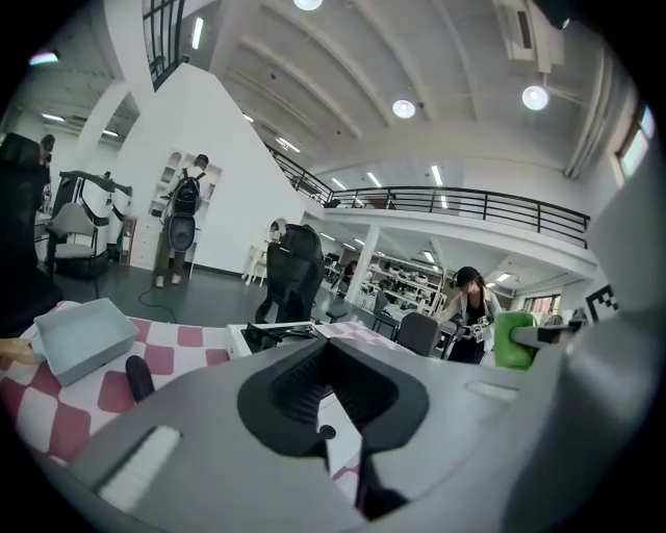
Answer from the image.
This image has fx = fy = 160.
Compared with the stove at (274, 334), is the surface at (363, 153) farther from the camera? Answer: Yes.
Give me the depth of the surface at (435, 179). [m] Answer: ~4.926 m.
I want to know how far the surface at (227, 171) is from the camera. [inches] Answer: ~90.3 in.
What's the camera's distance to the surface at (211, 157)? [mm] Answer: ~2017 mm.
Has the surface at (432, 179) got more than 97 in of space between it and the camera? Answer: Yes.
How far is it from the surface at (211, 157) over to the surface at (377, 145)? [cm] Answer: ~532.9 cm.
